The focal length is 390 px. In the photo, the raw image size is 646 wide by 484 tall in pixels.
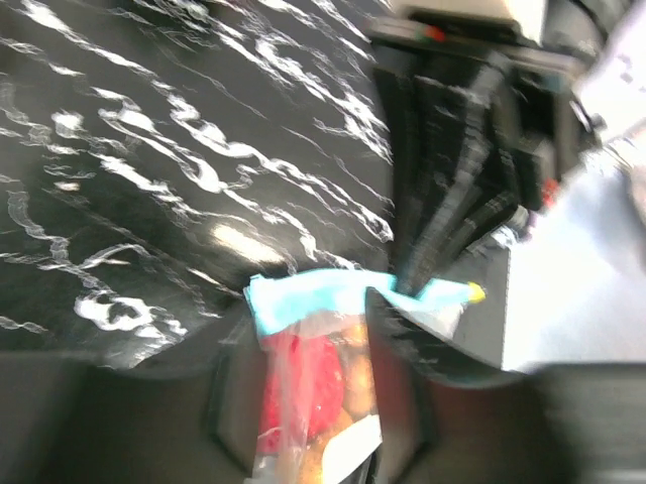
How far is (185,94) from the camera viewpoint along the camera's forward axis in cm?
35.0

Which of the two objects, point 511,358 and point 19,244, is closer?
point 19,244

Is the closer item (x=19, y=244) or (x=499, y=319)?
(x=19, y=244)

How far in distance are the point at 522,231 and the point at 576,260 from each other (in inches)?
4.37

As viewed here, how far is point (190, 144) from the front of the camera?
333 millimetres

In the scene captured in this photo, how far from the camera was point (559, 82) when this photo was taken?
12.2 cm

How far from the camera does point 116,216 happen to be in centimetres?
28.4

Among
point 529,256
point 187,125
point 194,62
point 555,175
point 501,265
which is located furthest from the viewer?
point 529,256

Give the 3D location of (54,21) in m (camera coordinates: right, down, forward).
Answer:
(-0.220, -0.183, 0.317)

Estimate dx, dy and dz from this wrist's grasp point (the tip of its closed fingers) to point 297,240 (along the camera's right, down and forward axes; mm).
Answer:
(-22, -24, 199)

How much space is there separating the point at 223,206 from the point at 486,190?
21.2 cm

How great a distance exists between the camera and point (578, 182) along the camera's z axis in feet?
2.106

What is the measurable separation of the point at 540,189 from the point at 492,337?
27.8 centimetres

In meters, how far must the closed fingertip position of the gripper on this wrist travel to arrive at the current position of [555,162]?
0.118

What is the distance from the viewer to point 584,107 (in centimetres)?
36.1

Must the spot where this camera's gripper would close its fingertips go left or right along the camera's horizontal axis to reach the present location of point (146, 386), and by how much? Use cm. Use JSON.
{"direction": "left", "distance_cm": 2.3}

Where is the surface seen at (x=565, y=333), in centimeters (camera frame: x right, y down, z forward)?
(29.5, 10.7, 47.6)

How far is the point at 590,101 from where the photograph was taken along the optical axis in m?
0.358

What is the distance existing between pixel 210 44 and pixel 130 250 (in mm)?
230

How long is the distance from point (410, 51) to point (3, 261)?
26.4 centimetres

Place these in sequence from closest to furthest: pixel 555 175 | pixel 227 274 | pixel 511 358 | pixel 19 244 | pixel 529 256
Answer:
1. pixel 555 175
2. pixel 19 244
3. pixel 227 274
4. pixel 511 358
5. pixel 529 256

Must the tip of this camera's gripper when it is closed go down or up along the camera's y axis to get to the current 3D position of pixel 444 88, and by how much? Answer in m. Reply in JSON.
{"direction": "up", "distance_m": 0.073}

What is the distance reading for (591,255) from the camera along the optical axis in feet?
1.879

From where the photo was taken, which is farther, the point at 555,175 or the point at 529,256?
the point at 529,256

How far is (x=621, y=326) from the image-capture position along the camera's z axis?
539 mm

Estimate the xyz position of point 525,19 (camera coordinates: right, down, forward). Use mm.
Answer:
(64, -72, 124)

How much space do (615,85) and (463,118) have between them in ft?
1.035
